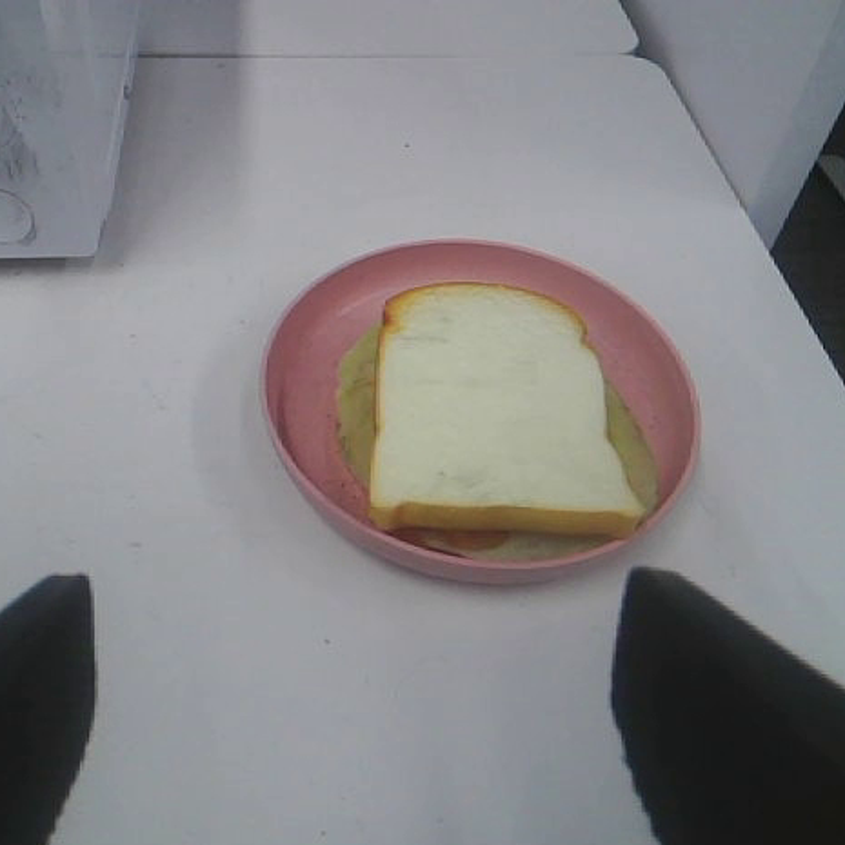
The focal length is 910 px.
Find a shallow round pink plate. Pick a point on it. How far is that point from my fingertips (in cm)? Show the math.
Where the fingertips would meet: pixel (357, 637), depth ~ 12.0 cm
Shallow round pink plate: pixel (329, 317), depth ~ 48.5 cm
Ahead = object depth - fingertip depth = 48.5 - 12.0 = 36.5 cm
Right of the fingertips ~ -1.4 cm
Down from the fingertips ~ -7.6 cm
Straight-line distance = sqrt(ahead**2 + right**2 + down**2) = sqrt(36.5**2 + (-1.4)**2 + (-7.6)**2) = 37.3 cm
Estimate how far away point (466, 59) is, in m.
0.697
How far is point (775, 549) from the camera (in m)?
0.419
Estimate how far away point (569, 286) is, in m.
0.491
